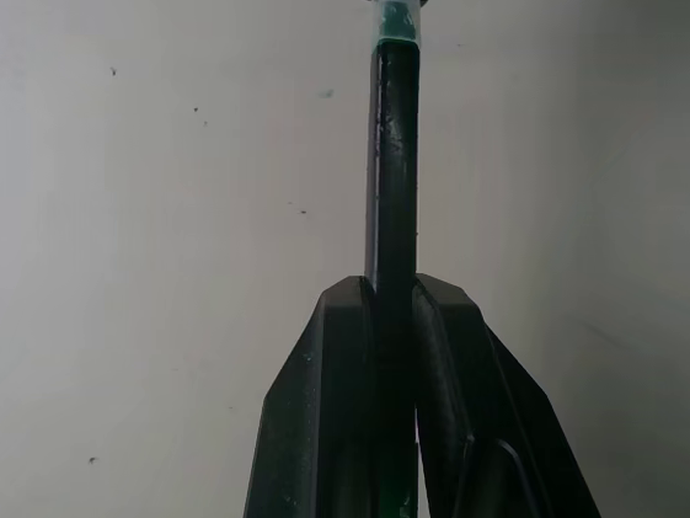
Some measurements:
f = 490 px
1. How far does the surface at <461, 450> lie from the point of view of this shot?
6.2 centimetres
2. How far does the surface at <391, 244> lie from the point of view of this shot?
8.7 centimetres
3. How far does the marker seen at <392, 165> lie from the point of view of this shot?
8.9 centimetres
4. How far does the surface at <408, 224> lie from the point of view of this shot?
8.7 centimetres
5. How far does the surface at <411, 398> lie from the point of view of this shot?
8.2 centimetres
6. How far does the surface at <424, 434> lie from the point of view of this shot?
7.7 centimetres
